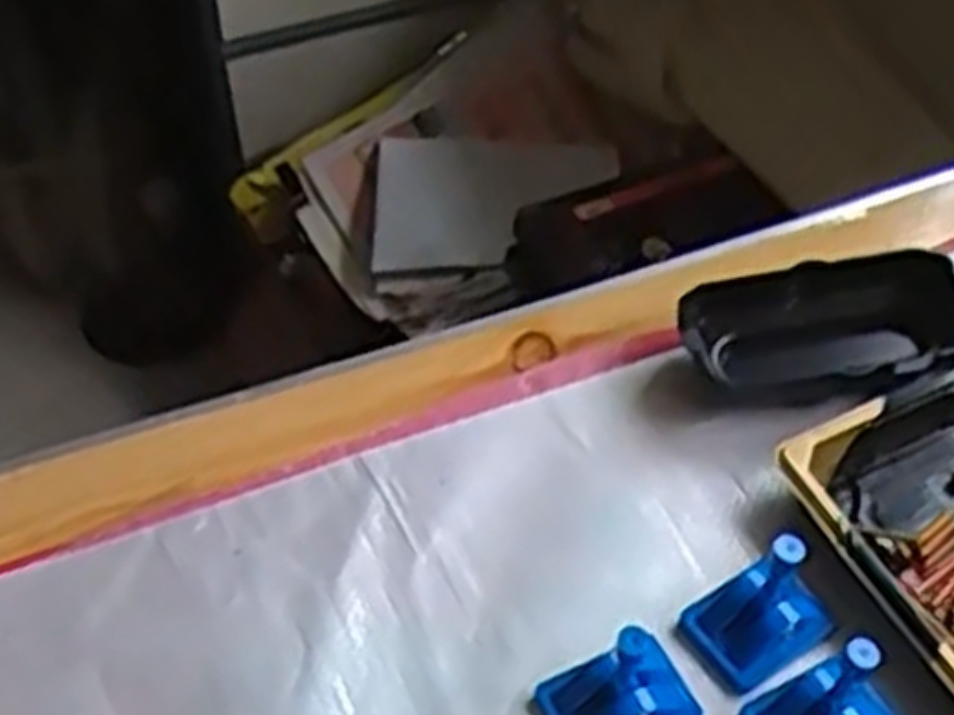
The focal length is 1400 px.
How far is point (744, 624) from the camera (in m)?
0.43
